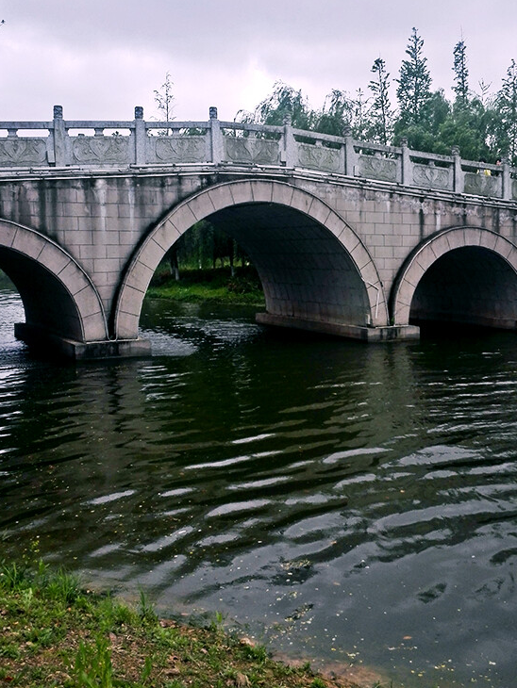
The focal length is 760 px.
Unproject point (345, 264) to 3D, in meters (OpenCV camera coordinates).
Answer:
(2.15, -1.97, 18.62)

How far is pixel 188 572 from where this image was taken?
5.98 m

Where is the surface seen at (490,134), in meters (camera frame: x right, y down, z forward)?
(11.10, -10.07, 35.83)

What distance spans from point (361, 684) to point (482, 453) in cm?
517

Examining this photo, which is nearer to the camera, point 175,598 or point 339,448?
point 175,598

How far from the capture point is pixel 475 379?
14.1 m

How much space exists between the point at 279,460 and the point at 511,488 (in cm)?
260

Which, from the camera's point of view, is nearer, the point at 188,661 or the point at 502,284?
the point at 188,661

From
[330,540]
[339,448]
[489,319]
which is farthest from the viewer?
[489,319]

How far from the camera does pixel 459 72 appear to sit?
153 feet

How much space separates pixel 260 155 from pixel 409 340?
599 cm

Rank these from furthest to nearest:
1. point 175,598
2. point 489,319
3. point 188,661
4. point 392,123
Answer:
point 392,123 > point 489,319 > point 175,598 > point 188,661

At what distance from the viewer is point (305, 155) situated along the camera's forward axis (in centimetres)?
1729

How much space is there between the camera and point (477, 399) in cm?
1225

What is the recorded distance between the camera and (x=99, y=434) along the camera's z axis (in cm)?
1013

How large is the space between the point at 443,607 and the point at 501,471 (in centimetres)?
338

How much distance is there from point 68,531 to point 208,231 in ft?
94.1

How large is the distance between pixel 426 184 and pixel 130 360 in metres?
8.90

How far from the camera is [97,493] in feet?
25.5

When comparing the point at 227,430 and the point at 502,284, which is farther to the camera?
the point at 502,284

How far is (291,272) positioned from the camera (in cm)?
2160

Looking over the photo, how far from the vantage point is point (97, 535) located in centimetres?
669

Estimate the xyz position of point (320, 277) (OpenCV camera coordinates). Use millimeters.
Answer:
(1650, -1780, 20192)
